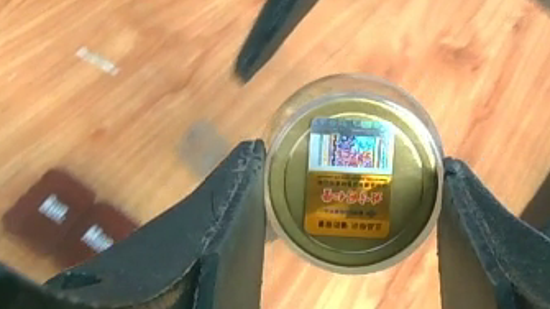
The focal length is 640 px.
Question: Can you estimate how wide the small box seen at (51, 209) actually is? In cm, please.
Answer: approximately 3.8 centimetres

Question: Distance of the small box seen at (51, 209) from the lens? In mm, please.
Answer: approximately 311 millimetres

